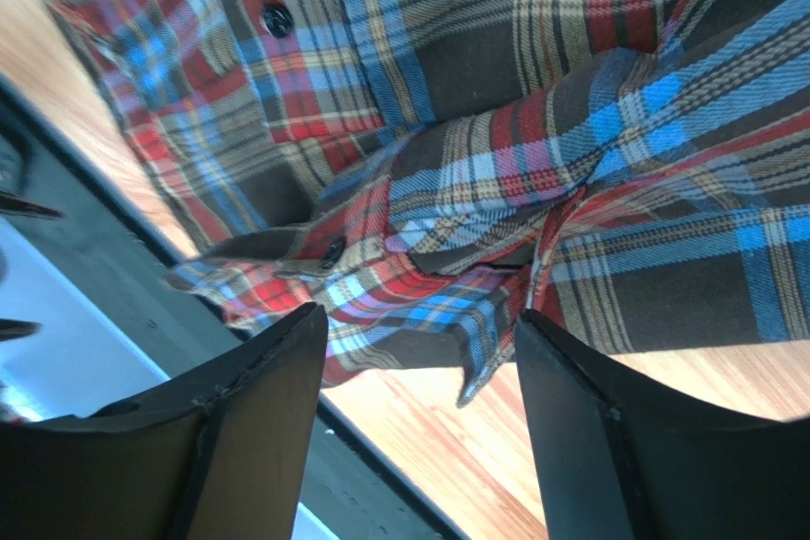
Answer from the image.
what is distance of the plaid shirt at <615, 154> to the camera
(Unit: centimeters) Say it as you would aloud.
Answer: Thirteen centimetres.
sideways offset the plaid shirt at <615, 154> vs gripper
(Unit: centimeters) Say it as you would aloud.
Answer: Five centimetres to the right.
